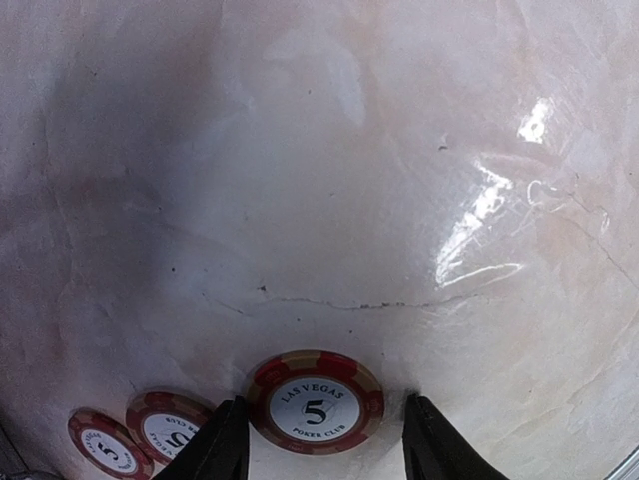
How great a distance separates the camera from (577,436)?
0.326 ft

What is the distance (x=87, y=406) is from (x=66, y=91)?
0.108 metres

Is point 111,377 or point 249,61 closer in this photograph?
point 249,61

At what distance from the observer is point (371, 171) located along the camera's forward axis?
7.6 cm

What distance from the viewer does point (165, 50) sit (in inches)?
2.73

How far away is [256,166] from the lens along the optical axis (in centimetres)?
7.7

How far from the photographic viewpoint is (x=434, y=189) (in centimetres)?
7.7

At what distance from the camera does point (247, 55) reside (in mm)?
70

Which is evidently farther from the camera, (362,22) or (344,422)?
(344,422)

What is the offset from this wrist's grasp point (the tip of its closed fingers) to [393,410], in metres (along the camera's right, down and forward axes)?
(0.020, -0.001, 0.000)

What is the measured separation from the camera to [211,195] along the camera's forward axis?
79 mm

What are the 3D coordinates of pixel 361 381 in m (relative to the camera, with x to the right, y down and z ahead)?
(0.011, 0.038, 0.090)

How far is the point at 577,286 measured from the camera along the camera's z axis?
82 mm

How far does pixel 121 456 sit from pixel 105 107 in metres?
0.125

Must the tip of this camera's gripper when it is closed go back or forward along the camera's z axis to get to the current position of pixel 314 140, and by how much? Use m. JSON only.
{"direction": "back", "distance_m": 0.020}

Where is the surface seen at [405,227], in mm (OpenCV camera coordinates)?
(20, -3, 79)

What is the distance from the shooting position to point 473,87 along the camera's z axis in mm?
70

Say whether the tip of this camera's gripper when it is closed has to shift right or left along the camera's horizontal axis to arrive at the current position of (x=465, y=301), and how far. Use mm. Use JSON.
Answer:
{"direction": "right", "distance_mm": 36}

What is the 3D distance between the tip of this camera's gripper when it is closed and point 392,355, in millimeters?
28

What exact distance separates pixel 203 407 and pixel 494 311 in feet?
0.293

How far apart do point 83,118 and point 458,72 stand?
0.093m

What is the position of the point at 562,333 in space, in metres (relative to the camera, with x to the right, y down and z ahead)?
(0.072, 0.028, 0.086)

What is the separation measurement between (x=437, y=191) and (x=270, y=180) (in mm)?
38

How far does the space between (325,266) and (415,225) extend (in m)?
0.023

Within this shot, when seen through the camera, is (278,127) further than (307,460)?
No
